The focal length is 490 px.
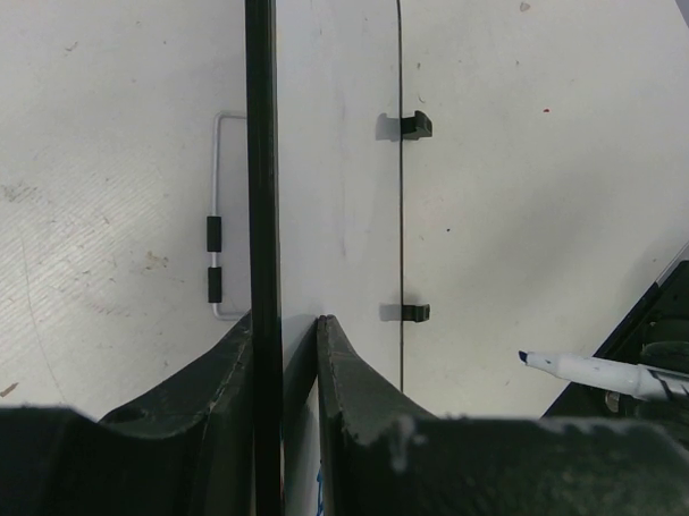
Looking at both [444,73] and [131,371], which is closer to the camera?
[131,371]

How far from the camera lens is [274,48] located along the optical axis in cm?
10.7

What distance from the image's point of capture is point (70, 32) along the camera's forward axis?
0.313 meters

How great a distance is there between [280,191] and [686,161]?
0.608 metres

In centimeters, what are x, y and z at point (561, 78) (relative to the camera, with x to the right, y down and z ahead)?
(20.8, -17.3, 49.1)

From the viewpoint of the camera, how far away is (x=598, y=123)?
0.512m

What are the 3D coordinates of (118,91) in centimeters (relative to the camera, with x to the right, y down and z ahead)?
(-15.5, -11.4, 32.6)

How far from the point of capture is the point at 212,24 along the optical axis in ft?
1.155

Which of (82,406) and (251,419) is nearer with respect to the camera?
(251,419)

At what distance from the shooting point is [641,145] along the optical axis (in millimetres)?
539

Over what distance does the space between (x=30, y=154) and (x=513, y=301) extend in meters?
0.414

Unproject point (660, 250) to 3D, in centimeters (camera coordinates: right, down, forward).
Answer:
(34.1, -0.8, 55.5)

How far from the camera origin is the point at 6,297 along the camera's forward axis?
300 mm

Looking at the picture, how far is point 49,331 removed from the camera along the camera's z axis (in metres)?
0.311

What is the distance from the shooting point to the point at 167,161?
0.341 meters

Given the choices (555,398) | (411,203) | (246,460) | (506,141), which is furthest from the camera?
(555,398)

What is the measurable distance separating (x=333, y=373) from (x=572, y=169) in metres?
0.476

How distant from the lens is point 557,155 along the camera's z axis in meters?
0.491

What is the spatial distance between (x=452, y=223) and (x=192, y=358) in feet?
0.814

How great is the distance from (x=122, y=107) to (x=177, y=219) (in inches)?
3.34

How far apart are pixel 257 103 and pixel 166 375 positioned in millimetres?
287

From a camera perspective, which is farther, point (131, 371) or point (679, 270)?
point (679, 270)

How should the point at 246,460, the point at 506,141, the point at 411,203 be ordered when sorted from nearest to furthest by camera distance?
1. the point at 246,460
2. the point at 411,203
3. the point at 506,141
